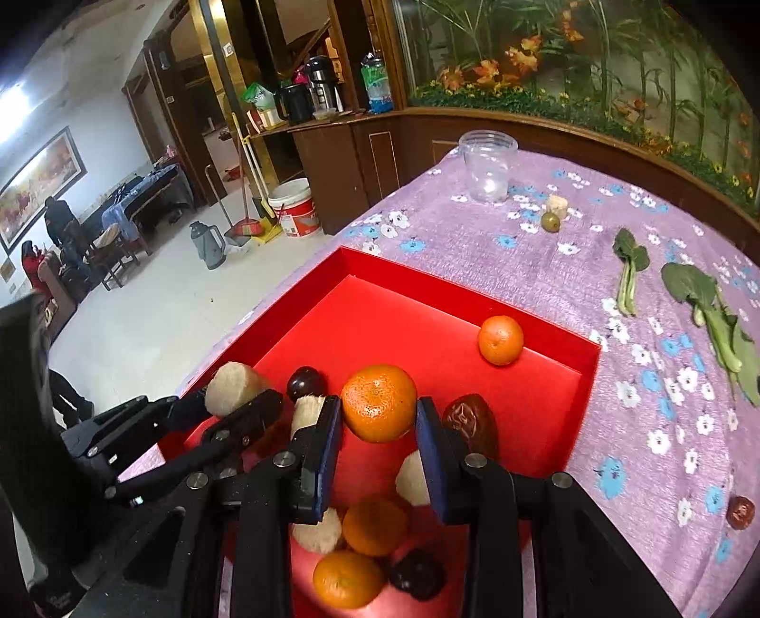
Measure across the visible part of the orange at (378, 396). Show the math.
True span ≈ 3.3 cm
Opposite edges: (373, 365), (387, 442)
Span in pixels = √((387 - 373)² + (442 - 365)²) = 78 px
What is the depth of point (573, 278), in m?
0.232
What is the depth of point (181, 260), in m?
2.118
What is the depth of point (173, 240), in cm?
253.2
